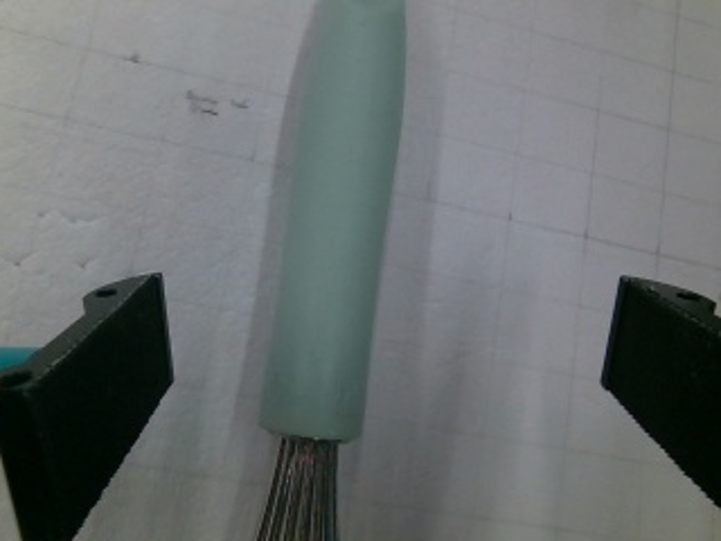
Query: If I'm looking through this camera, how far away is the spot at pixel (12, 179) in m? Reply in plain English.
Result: The estimated depth of the spot at pixel (12, 179) from the camera is 0.114m.
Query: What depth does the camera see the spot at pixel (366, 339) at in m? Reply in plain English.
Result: In camera coordinates, the spot at pixel (366, 339) has a depth of 0.105m.
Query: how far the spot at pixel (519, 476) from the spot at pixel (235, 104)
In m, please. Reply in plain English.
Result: The distance separating the spot at pixel (519, 476) and the spot at pixel (235, 104) is roughly 0.123m.
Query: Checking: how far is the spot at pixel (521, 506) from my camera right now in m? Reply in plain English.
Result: The spot at pixel (521, 506) sits 0.129m from the camera.
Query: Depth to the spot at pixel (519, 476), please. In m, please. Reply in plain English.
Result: The range from the camera to the spot at pixel (519, 476) is 0.130m.
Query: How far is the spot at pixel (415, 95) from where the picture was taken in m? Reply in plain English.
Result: The spot at pixel (415, 95) is at a depth of 0.138m.
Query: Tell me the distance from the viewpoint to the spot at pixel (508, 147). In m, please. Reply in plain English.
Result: The spot at pixel (508, 147) appears at a camera distance of 0.142m.
